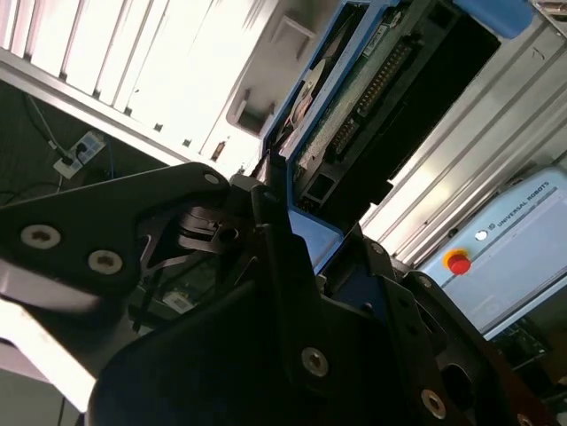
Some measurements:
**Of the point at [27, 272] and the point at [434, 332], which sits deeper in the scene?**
the point at [434, 332]

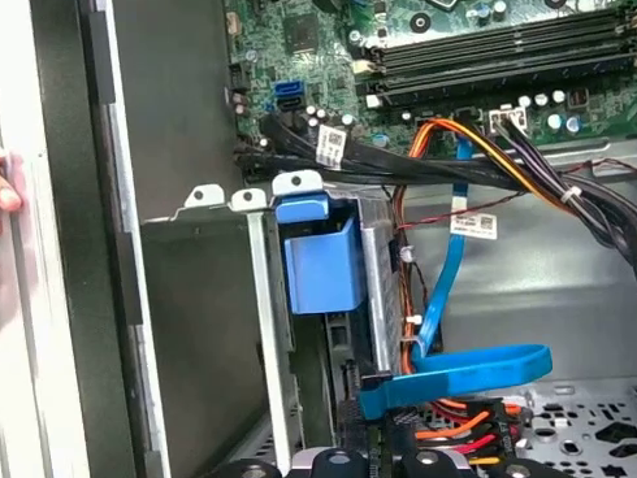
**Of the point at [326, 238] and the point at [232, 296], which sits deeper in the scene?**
the point at [232, 296]

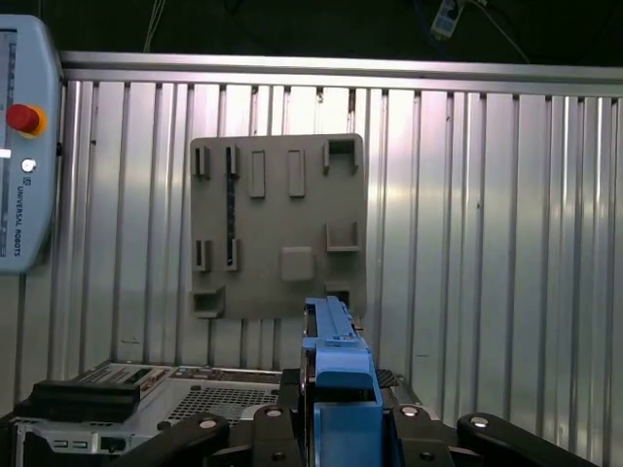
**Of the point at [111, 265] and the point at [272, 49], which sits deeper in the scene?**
the point at [272, 49]

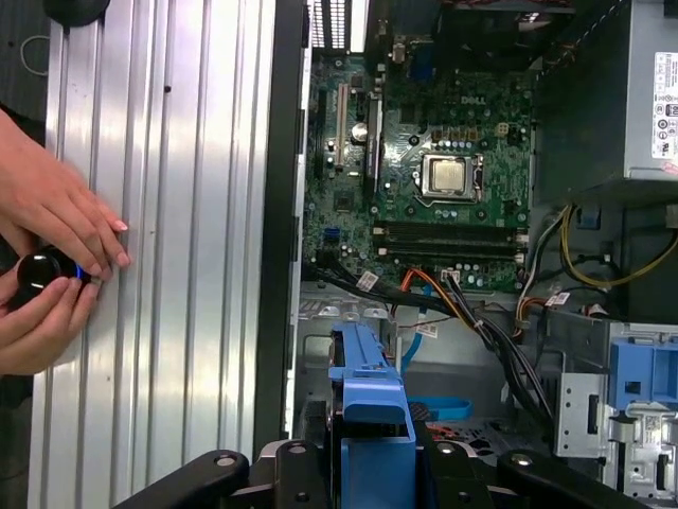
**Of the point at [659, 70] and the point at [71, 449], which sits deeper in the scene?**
the point at [71, 449]

